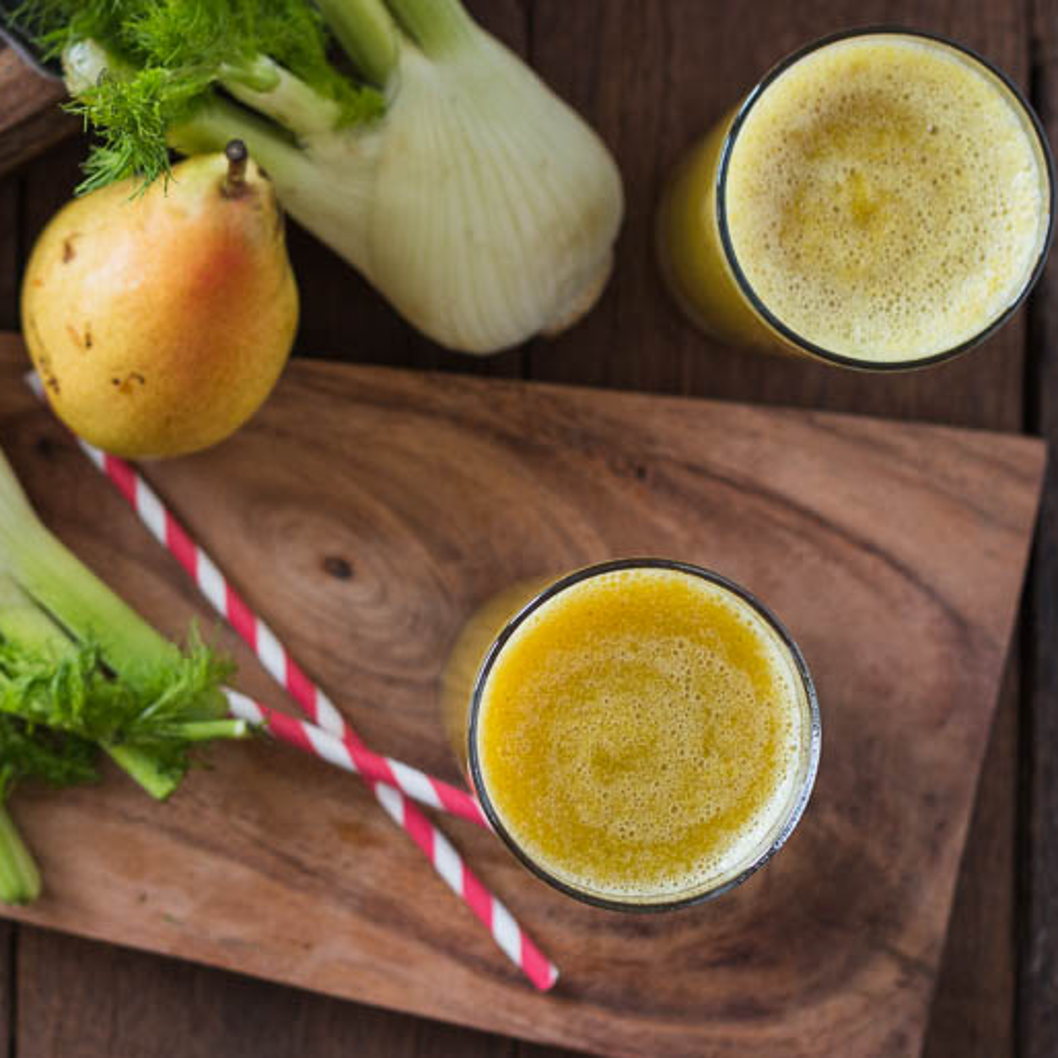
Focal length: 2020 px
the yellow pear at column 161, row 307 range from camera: 43.8 cm
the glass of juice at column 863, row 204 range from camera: 45.3 cm
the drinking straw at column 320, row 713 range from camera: 48.8 cm
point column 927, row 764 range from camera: 48.8 cm
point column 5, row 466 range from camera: 48.8 cm
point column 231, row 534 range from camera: 49.5 cm
